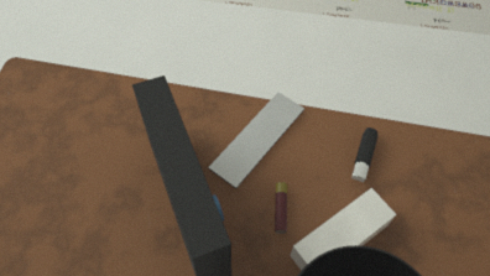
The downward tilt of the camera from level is 60°.
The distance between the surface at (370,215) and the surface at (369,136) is 8.7 centimetres.
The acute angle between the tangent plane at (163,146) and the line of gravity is 90°.
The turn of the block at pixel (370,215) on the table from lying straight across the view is 36°.
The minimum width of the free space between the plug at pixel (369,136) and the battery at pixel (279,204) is 6.0 centimetres.
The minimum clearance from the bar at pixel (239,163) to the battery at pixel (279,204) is 2.7 centimetres.
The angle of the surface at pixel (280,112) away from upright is 90°.
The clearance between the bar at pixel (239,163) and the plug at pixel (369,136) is 6.2 centimetres.
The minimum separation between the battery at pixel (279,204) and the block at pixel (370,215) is 1.6 centimetres.
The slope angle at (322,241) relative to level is 0°.
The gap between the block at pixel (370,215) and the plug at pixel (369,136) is 1.6 centimetres.
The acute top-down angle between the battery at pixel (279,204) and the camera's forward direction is 2°.
